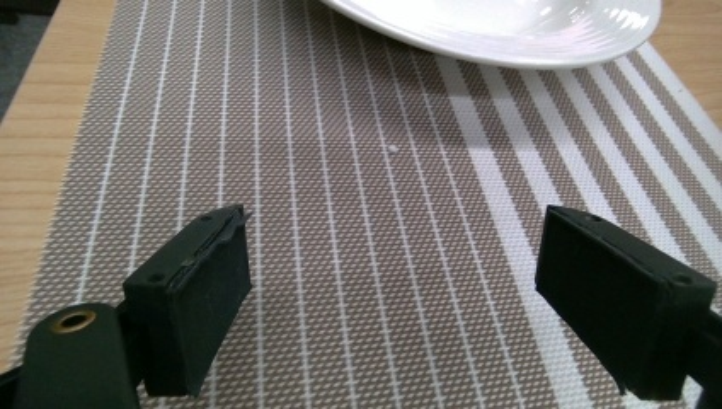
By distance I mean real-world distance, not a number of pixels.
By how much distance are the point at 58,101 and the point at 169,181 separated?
5.8 cm

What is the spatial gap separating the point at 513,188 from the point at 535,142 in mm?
32

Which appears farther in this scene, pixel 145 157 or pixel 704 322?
pixel 145 157

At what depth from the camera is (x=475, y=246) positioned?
13.7 cm

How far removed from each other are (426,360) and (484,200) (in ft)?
0.22

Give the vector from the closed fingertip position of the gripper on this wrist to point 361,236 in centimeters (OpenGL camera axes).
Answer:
(-0.9, -0.4, -1.8)

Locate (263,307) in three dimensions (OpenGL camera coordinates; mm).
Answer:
(-30, -32, -114)

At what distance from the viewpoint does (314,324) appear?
11.4cm

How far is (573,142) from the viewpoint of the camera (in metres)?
0.17

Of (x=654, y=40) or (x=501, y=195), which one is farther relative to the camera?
(x=654, y=40)

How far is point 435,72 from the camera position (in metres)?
0.18

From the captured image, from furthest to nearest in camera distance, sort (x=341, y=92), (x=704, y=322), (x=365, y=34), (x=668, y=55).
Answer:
(x=668, y=55) > (x=365, y=34) > (x=341, y=92) > (x=704, y=322)

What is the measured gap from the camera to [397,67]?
18.0 cm

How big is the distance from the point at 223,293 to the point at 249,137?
8.2cm

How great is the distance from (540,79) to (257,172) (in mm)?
154

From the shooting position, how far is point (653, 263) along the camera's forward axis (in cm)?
6.6

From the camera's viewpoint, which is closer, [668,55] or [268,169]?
[268,169]

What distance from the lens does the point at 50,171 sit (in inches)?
4.93

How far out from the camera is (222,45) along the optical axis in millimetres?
168

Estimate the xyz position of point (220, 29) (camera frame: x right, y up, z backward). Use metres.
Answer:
(-0.066, 0.082, -0.173)

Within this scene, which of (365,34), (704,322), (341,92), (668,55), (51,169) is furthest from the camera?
(668,55)

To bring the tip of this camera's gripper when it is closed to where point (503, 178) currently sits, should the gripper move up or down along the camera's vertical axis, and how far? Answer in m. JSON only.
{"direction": "up", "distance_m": 0.019}

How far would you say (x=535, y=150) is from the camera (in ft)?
0.55

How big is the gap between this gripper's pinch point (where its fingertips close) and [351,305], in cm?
2.8

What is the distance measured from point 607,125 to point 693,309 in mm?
152

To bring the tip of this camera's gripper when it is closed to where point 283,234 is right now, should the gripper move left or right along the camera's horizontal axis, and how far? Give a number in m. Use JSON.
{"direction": "left", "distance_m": 0.036}

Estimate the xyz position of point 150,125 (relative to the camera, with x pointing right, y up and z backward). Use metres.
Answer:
(-0.081, 0.030, -0.141)
